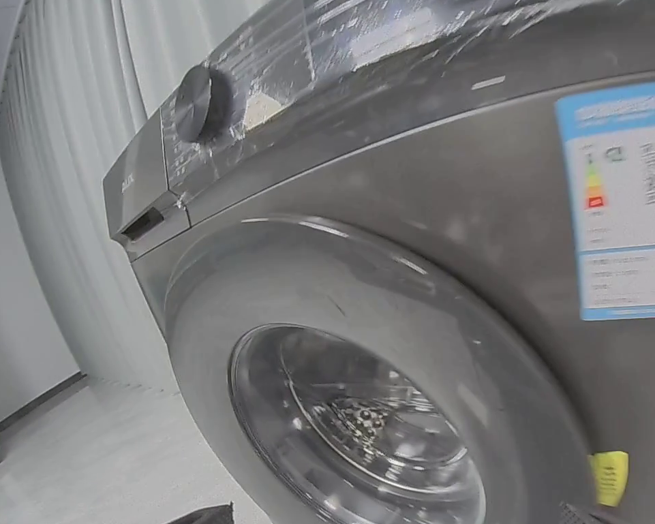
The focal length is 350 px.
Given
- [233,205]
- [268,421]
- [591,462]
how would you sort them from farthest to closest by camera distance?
[268,421] → [233,205] → [591,462]

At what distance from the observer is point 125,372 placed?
235.4 centimetres

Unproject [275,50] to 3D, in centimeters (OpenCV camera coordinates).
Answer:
(-3.7, -13.6, 21.9)

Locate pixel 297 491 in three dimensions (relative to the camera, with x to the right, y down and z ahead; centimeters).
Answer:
(-4.8, 29.4, 40.2)

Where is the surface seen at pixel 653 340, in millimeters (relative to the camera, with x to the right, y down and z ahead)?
(163, 33, 129)

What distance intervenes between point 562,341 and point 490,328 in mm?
42

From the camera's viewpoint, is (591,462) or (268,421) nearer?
(591,462)

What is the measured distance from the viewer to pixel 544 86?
0.135m

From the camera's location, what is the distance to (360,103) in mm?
192

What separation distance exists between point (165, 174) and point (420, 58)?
0.840 ft

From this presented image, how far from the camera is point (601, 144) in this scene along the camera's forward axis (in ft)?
0.417

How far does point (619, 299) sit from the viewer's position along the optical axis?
0.137 metres

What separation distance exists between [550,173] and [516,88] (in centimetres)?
4.2

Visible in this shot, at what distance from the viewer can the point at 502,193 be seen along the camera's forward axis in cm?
16.3

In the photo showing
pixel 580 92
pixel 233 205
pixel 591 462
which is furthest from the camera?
pixel 233 205

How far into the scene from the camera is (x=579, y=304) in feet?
0.496

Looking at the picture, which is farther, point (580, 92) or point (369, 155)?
point (369, 155)

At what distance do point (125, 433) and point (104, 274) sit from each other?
0.882m

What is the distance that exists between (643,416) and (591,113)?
0.548 ft

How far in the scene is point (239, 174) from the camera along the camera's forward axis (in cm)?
27.0

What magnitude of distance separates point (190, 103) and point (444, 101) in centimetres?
19.6

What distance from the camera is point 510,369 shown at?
18.1 centimetres

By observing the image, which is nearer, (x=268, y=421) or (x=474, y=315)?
(x=474, y=315)
